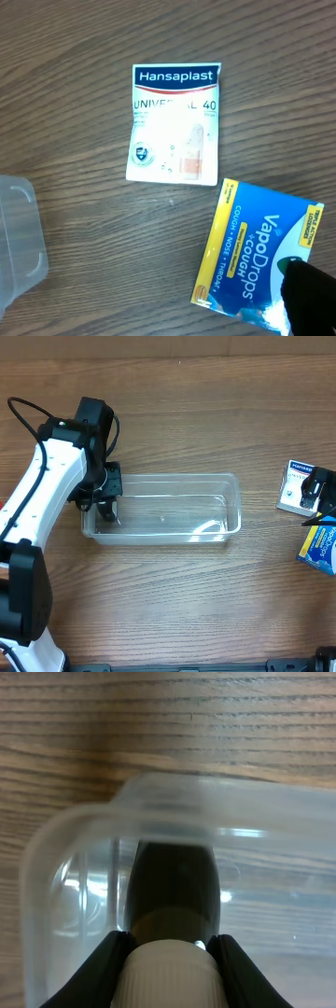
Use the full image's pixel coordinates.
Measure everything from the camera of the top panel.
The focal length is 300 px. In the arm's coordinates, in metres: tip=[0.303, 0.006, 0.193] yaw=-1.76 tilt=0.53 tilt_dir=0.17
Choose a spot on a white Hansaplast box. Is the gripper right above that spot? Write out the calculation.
White Hansaplast box: pixel (175, 122)
Spot straight below the gripper: (178, 216)
Offset right in the picture ≈ 0.000 m
Offset up in the picture ≈ 0.084 m
Picture right, in the arm's axes = (cos(yaw), sin(yaw)) = (cos(-1.76), sin(-1.76)) = (-0.188, -0.982)
Picture up, in the arm's axes = (-sin(yaw), cos(yaw)) = (0.982, -0.188)
Move = offset right * picture right + offset up * picture up = 0.000 * (-0.188, -0.982) + 0.084 * (0.982, -0.188) = (0.082, -0.016) m
Goal = tip + move = (0.303, 0.006) + (0.082, -0.016) = (0.385, -0.010) m
Length of the move = sqrt(0.082^2 + (-0.016)^2) = 0.084 m
Lined up (within 0.02 m)? 0.084 >= 0.02, so no
